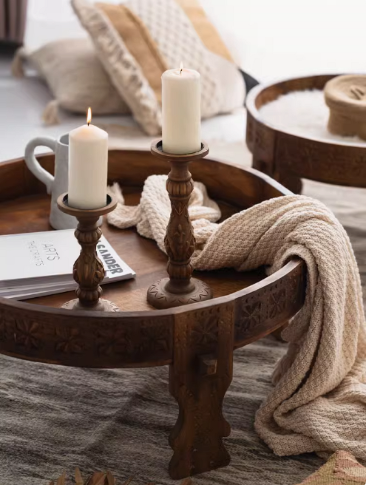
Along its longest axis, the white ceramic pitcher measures 0.19 meters.
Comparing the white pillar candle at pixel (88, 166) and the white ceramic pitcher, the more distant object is the white ceramic pitcher.
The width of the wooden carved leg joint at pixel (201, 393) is 0.10 meters.
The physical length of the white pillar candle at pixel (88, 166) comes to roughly 0.17 meters.
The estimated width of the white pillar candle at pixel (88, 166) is 0.06 meters.
